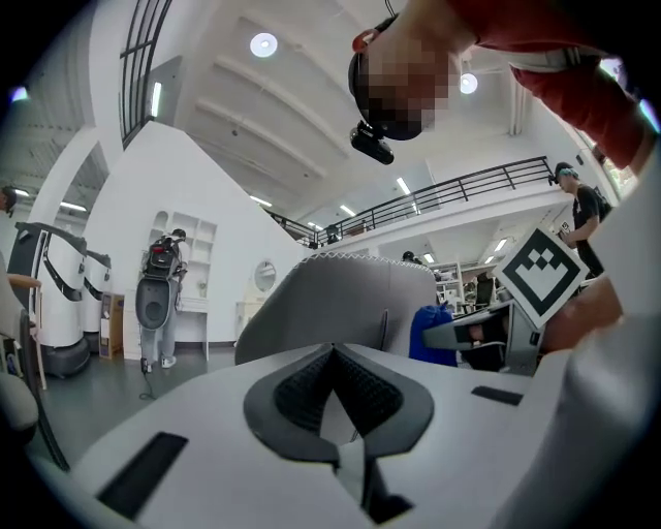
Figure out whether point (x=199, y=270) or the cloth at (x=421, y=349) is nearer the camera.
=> cloth at (x=421, y=349)
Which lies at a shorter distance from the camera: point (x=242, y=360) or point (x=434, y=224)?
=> point (x=242, y=360)
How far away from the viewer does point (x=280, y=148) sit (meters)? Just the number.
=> 4.25
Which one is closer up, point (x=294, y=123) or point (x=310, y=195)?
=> point (x=294, y=123)
